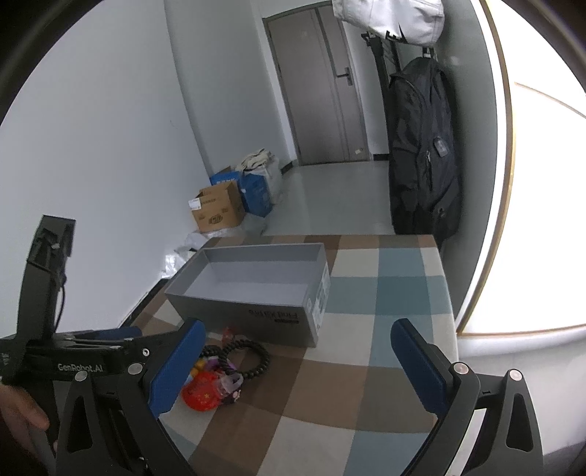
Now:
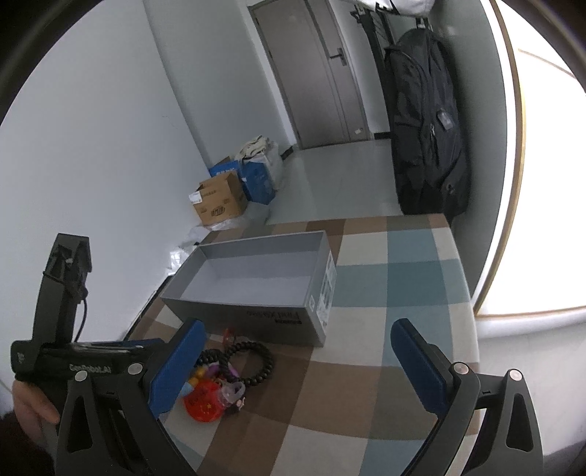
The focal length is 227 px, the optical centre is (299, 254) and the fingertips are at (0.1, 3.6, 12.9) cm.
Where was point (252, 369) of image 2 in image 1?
[249, 364]
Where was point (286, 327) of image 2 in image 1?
[284, 327]
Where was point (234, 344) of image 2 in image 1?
[233, 341]
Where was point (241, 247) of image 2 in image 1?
[243, 253]
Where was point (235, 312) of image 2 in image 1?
[237, 310]
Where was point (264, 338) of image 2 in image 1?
[262, 338]
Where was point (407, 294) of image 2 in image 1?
[394, 305]
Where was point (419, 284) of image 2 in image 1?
[405, 296]
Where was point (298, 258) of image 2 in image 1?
[296, 267]
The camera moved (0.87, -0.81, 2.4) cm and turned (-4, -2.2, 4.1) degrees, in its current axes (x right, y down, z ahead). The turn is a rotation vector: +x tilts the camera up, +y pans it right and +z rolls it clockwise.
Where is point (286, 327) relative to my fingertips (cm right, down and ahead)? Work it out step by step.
Same point in image 1: (284, 327)
Lens distortion: small
Corrected for the turn = (284, 327) rotated by (4, 2.2, -4.1) degrees = (298, 310)
Parallax in y = 310 - 327 = -17 px
Pixels from centre = 310 - 254 = 56 px
Depth = (focal length · move down - pixels from centre · move ahead) / parallax = (227 · (-0.81) - 56 · 2.4) / (-17) = (-183.87 - 134.4) / (-17) = -318.27 / (-17) = 18.7 cm
Right of the camera ≈ -1.1 cm
Down from the camera ≈ 6.3 cm
From the fingertips = (right, down, depth) - fingertips = (-1.1, 6.3, 18.7) - (0.1, 3.6, 12.9) = (-1.2, 2.7, 5.8) cm
Would the fingertips close on that exact spot? no
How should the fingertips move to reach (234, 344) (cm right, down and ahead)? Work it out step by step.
Same point in image 1: (233, 341)
Lens distortion: small
Corrected for the turn = (233, 341) rotated by (4, 2.2, -4.1) degrees = (249, 327)
Parallax in y = 327 - 344 = -17 px
Pixels from centre = 327 - 254 = 73 px
Depth = (focal length · move down - pixels from centre · move ahead) / parallax = (227 · (-0.81) - 73 · 2.4) / (-17) = (-183.87 - 175.2) / (-17) = -359.07 / (-17) = 21.1 cm
Right of the camera ≈ -6.7 cm
Down from the camera ≈ 9.1 cm
From the fingertips = (right, down, depth) - fingertips = (-6.7, 9.1, 21.1) - (0.1, 3.6, 12.9) = (-6.8, 5.5, 8.2) cm
Would the fingertips close on that exact spot? no
